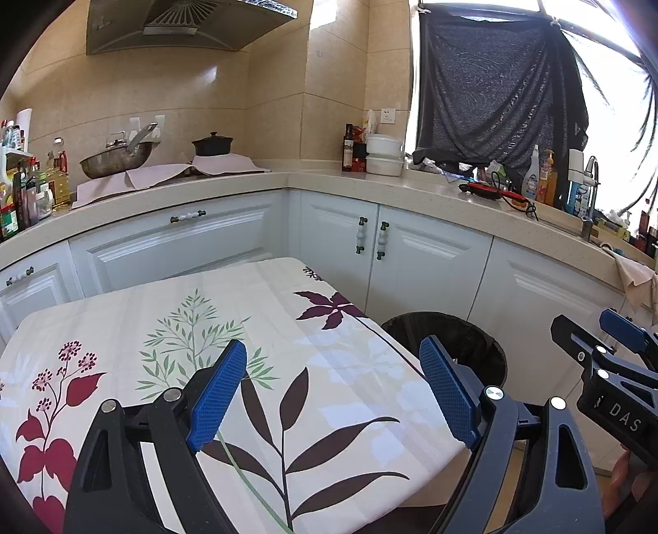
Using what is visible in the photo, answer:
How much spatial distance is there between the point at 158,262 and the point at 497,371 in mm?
905

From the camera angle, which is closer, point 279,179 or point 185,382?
point 185,382

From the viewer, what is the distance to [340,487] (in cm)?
16.0

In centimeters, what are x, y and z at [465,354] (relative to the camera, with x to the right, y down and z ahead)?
(30.4, 18.1, 50.2)

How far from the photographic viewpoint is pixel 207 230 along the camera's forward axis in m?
0.732

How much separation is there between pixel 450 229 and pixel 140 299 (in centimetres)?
72.4

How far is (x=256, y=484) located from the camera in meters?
0.154

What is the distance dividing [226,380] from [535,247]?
0.621 m

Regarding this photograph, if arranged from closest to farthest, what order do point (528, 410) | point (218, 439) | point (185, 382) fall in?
point (528, 410), point (218, 439), point (185, 382)

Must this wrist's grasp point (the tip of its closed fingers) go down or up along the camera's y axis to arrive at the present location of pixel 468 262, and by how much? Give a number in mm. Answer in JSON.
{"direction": "up", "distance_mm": 69}

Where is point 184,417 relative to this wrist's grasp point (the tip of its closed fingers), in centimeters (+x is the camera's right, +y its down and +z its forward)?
(-4.8, 1.2, -6.8)

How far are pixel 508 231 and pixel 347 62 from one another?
1.137m

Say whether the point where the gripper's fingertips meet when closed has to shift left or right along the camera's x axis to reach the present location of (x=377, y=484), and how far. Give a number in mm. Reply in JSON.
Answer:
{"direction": "right", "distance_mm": 40}

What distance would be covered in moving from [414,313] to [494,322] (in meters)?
0.265

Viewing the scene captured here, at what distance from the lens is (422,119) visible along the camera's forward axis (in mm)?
1059

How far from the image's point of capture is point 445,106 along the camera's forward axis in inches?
37.55

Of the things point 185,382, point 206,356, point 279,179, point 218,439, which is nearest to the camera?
point 218,439

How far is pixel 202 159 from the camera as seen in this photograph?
0.783m

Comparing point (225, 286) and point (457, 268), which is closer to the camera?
point (225, 286)

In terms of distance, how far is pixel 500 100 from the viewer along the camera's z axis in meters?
0.766

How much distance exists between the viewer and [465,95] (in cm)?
86.5

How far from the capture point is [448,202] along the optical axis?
55.1 cm

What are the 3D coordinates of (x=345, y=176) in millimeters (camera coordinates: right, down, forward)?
(45, -343, 820)

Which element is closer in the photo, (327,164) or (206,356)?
(206,356)

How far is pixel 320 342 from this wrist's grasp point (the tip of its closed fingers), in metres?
0.216

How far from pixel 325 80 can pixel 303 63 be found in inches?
5.50

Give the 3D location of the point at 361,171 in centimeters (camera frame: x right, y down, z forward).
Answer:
(13.9, -50.0, 113.4)
